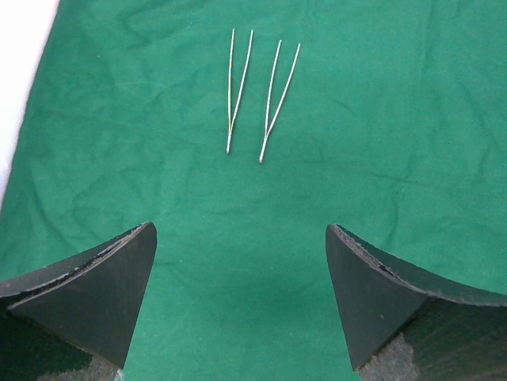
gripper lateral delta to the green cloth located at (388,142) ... right by 0.141 m
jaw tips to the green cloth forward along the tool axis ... 0.160 m
